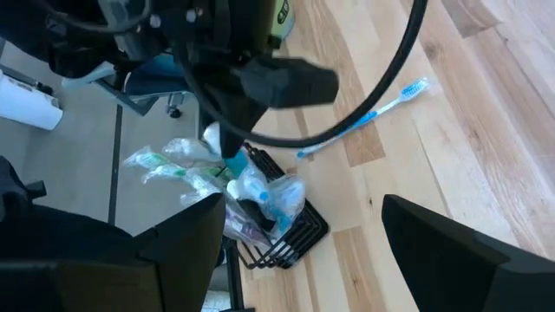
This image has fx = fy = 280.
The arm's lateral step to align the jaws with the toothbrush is 16.0 centimetres right.
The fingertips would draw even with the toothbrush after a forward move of 25.2 centimetres.
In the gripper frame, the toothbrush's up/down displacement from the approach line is 1.7 centimetres up.
